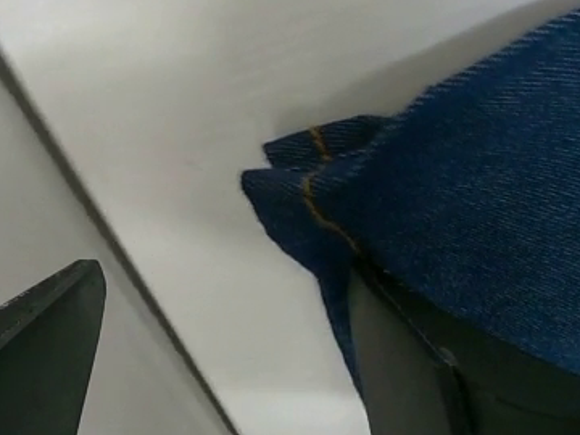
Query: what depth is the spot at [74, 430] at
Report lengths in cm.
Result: 12.7 cm
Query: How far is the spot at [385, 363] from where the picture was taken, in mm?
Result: 115 mm
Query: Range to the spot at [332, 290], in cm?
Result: 16.2 cm
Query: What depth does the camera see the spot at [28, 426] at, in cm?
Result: 9.9 cm
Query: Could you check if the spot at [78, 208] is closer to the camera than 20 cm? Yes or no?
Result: no
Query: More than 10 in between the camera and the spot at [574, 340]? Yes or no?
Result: no
